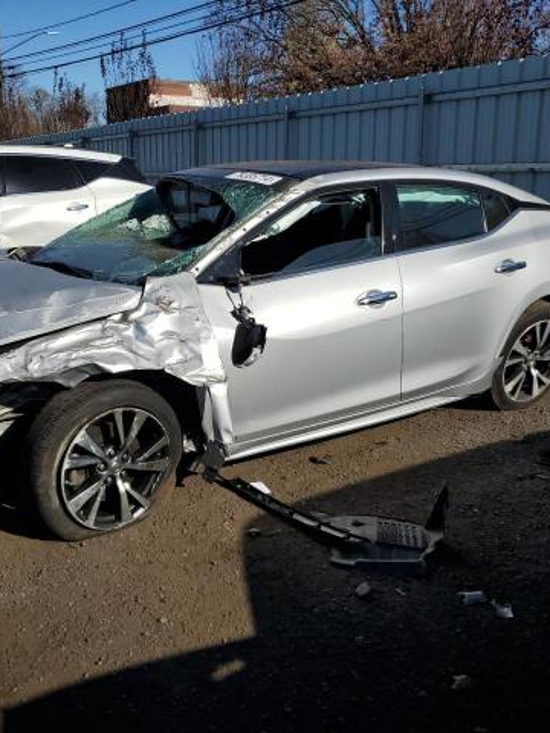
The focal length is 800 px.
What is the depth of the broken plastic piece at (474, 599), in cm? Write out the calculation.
Endpoints: (459, 598), (487, 597)
True span: about 11.5 cm
Span in the image = sqrt((487 - 459)^2 + (598 - 597)^2) = 28 px
Distance from the camera = focal length * true span / span in the image = 800 * 11.5 / 28 = 328.6 cm
